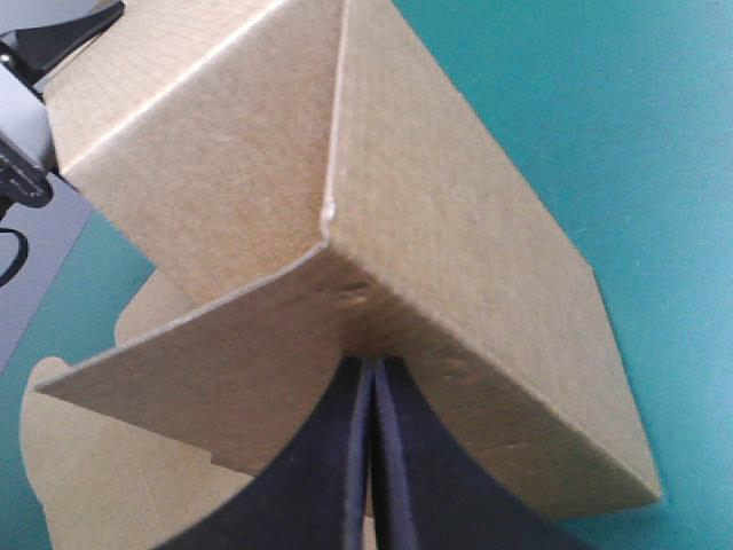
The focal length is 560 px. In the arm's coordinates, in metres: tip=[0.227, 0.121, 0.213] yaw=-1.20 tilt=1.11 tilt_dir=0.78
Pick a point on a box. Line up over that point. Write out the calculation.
Box: at (458, 229)
Where the gripper would land: (512, 466)
Error right in the picture ≈ 0.020 m, after correcting for the viewing angle (in raw pixels, the point is left of the landing spot)
Error up in the picture ≈ 0.040 m
Picture right, in the arm's axes = (cos(yaw), sin(yaw)) = (cos(-1.20), sin(-1.20)) = (0.362, -0.932)
Picture up, in the arm's axes = (-sin(yaw), cos(yaw)) = (0.932, 0.362)
Move = error right · picture right + error up · picture up = 0.020 · (0.362, -0.932) + 0.040 · (0.932, 0.362) = (0.045, -0.004) m
New position = tip + move = (0.227, 0.121) + (0.045, -0.004) = (0.272, 0.117) m
Distance to move = √(0.045² + (-0.004)²) = 0.045 m
Lined up to begin with (within 0.02 m)? 0.045 ≥ 0.02, so no
